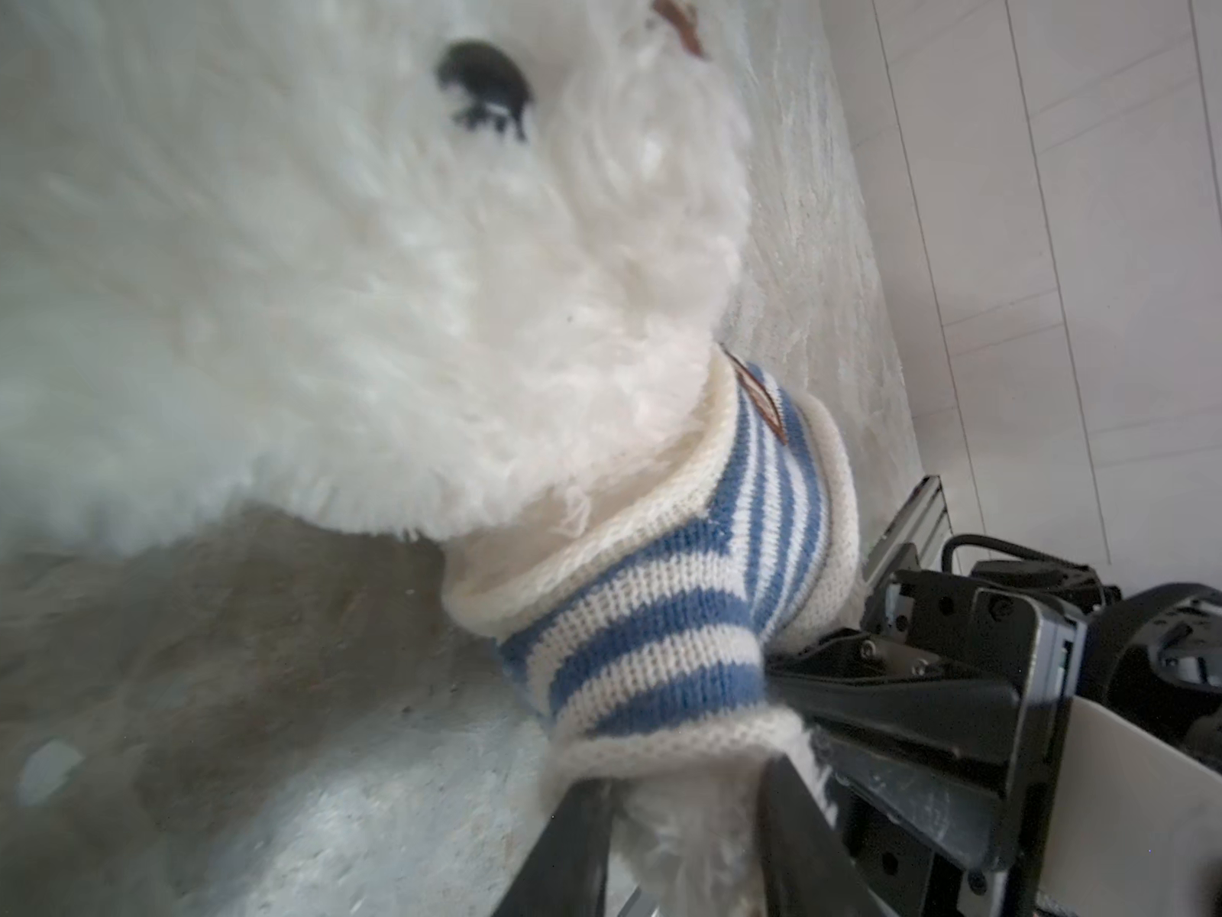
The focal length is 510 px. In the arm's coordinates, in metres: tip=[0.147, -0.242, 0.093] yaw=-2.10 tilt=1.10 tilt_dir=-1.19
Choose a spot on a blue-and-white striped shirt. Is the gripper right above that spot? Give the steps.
Blue-and-white striped shirt: pixel (674, 635)
Spot straight below the gripper: (679, 785)
Gap right in the image: about -0.008 m
Gap up in the image: about 0.024 m
Image right, in the arm's axes = (cos(yaw), sin(yaw)) = (cos(-2.10), sin(-2.10)) = (-0.505, -0.863)
Image up, in the arm's axes = (-sin(yaw), cos(yaw)) = (0.863, -0.505)
Move = gap right * image right + gap up * image up = -0.008 * (-0.505, -0.863) + 0.024 * (0.863, -0.505) = (0.025, -0.005) m
New position = tip + move = (0.147, -0.242) + (0.025, -0.005) = (0.172, -0.247) m
Distance to move = sqrt(0.025^2 + (-0.005)^2) = 0.025 m
Lined up (within 0.02 m)? 0.025 >= 0.02, so no
